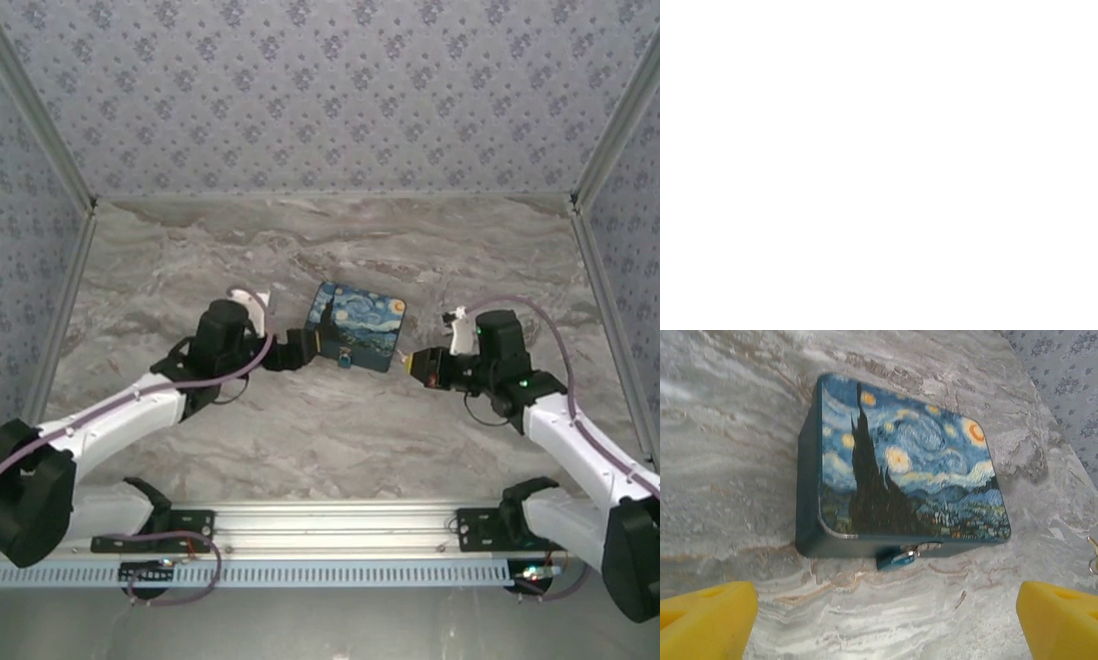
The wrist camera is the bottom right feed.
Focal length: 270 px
Input: How much should the claw move across and up or down to aim at the box at (900, 461) in inches? Reply in plain English.
Output: 0.4 in right and 0.3 in up in the end effector's frame.
Input: What's the distance to the box at (900, 461) from the camera position in inches? Tell me briefly.
Output: Maybe 7.9 in.
